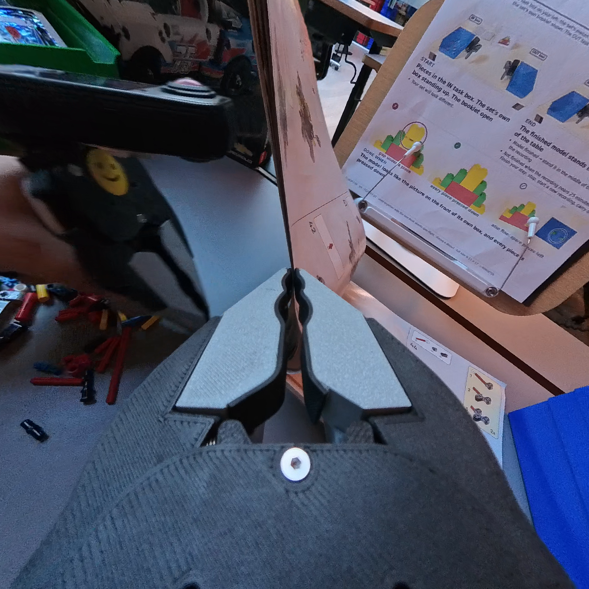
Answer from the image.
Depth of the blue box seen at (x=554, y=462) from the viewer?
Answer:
Approximately 235 mm.
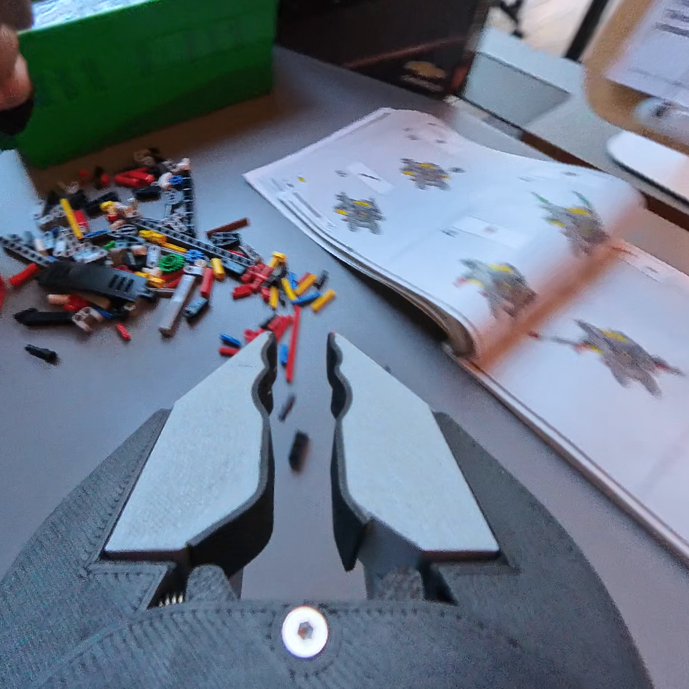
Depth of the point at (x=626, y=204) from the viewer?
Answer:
Approximately 316 mm.
